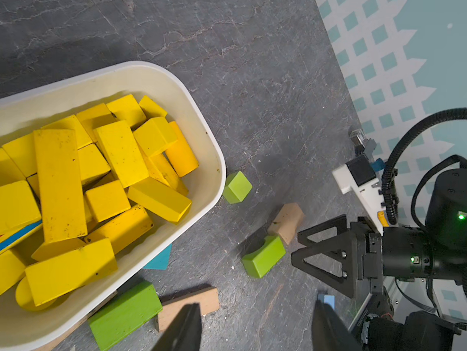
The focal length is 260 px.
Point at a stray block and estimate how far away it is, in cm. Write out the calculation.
Pixel: (262, 259)
Edge pixels: (247, 271), (282, 242)
Span in the image = √((282 - 247)² + (271 - 242)²) = 45 px
Physical span ≈ 6.4 cm
Distance = focal length × physical span / span in the image = 260 × 6.4 / 45 = 37.0 cm
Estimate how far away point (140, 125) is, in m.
0.292
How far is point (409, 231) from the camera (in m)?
0.313
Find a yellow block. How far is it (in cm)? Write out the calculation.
Pixel: (58, 168)
Edge pixels: (55, 129), (66, 239)
Span in the image = √((66 - 55)² + (239 - 129)²) = 111 px
Physical span ≈ 9.1 cm
Distance = focal length × physical span / span in the image = 260 × 9.1 / 111 = 21.3 cm
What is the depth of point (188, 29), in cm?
37.8
